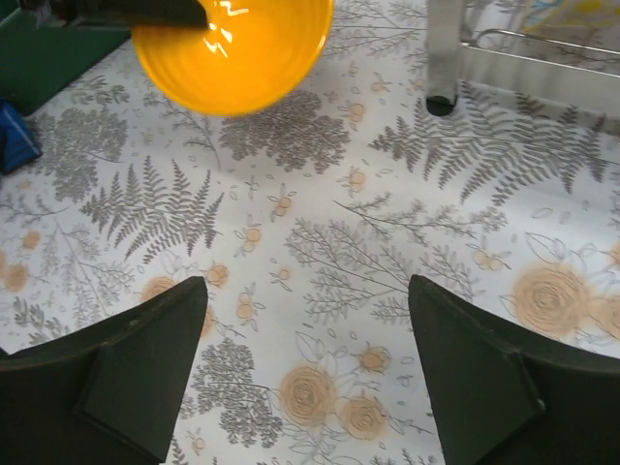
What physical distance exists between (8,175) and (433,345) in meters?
0.49

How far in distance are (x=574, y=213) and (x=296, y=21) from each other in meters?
0.22

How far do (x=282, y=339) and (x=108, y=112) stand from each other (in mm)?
300

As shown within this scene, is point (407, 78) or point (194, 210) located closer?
point (407, 78)

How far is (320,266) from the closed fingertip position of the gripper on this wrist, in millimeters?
137

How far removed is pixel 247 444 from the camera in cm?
27.0

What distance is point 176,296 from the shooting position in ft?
0.39

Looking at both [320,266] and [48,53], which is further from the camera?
[48,53]

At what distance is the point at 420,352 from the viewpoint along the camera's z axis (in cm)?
13.5

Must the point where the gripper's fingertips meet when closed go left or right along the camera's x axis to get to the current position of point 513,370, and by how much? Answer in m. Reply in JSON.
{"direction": "right", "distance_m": 0.041}

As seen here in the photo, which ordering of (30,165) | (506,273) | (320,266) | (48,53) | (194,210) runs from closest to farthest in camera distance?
1. (506,273)
2. (320,266)
3. (194,210)
4. (48,53)
5. (30,165)

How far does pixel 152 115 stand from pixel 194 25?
5.77 inches

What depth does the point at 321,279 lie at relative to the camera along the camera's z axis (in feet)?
0.93

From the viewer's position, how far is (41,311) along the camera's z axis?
355 mm

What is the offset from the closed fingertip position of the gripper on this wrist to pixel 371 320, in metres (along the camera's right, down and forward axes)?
(0.044, 0.039, 0.116)

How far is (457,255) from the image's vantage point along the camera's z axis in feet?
0.85

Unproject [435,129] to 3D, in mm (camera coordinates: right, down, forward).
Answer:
(94, -81, 285)

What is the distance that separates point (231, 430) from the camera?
0.905ft

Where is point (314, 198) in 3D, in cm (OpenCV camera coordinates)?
(0.3, -3.0, 30.1)

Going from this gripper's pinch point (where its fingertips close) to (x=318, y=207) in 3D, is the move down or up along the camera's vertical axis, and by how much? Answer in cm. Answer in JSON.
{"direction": "up", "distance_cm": 4.2}

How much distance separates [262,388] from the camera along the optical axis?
277 mm

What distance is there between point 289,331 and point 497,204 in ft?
0.56

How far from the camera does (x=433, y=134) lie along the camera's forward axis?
0.934 ft

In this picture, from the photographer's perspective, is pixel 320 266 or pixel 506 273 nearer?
pixel 506 273

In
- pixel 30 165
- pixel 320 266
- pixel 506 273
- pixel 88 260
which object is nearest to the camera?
pixel 506 273

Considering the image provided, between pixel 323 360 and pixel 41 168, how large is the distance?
1.193ft

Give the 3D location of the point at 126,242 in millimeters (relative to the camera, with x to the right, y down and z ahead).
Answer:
(-167, 5, 345)
